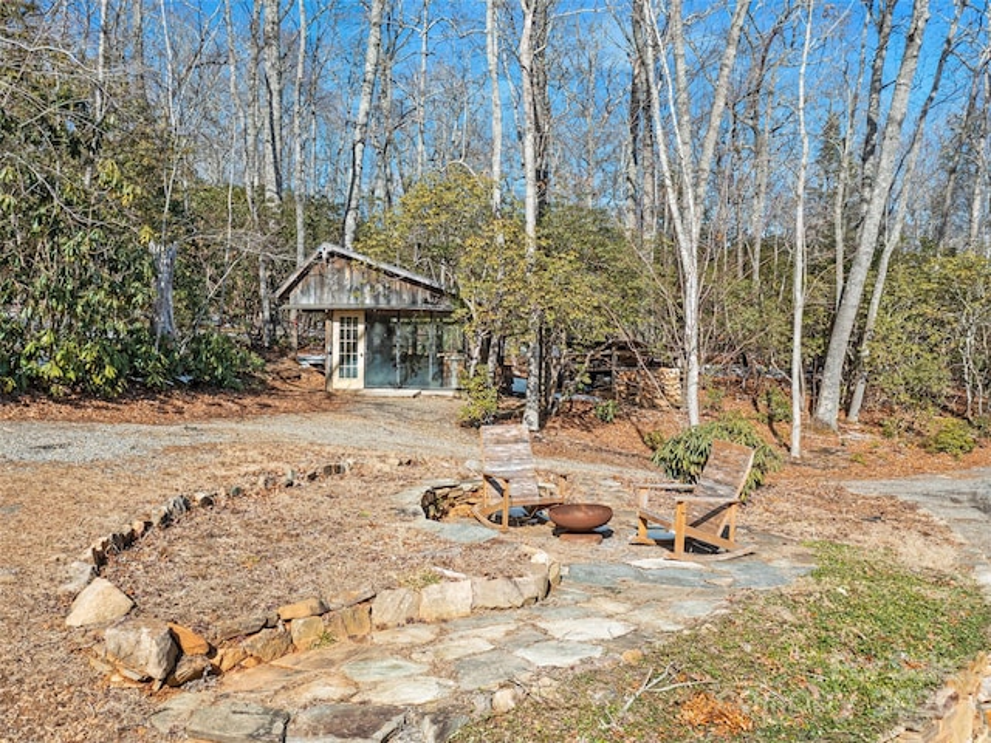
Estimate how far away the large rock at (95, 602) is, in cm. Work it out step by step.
Edges: (68, 626), (112, 582)
Real span ≈ 33.8 cm
Span in the image = √((112 − 68)² + (626 − 582)²) = 62 px
Focal length ≈ 720 px
Distance = focal length × real span ÷ span in the image = 720 × 33.8 ÷ 62 = 392.5 cm
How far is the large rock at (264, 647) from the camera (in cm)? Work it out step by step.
Edges: (248, 655), (290, 634)
Real span ≈ 24.1 cm
Span in the image = √((290 − 248)² + (655 − 634)²) = 47 px
Distance = focal length × real span ÷ span in the image = 720 × 24.1 ÷ 47 = 369.2 cm
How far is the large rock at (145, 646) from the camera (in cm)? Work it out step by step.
Edges: (103, 649), (178, 649)
Real span ≈ 35.7 cm
Span in the image = 178 − 103 = 75 px
Distance = focal length × real span ÷ span in the image = 720 × 35.7 ÷ 75 = 342.7 cm
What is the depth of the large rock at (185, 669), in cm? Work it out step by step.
Edges: (165, 683), (211, 666)
Real span ≈ 23.7 cm
Span in the image = √((211 − 165)² + (683 − 666)²) = 49 px
Distance = focal length × real span ÷ span in the image = 720 × 23.7 ÷ 49 = 348.2 cm
